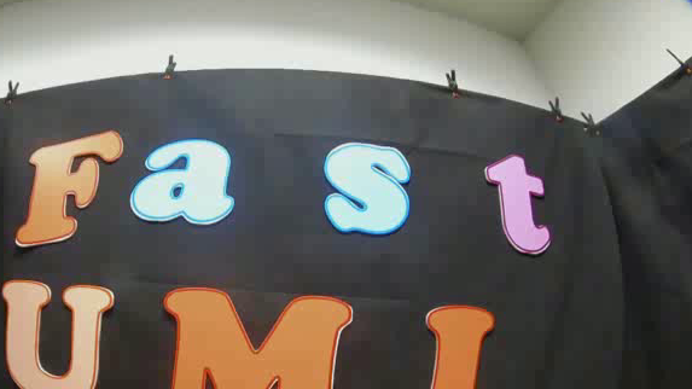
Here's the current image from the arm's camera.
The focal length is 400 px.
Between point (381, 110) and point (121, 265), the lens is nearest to point (121, 265).
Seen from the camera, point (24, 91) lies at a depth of 0.942 m.
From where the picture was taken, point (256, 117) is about 0.863 m away.
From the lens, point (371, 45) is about 1.114 m away.
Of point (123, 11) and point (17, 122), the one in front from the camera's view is point (17, 122).
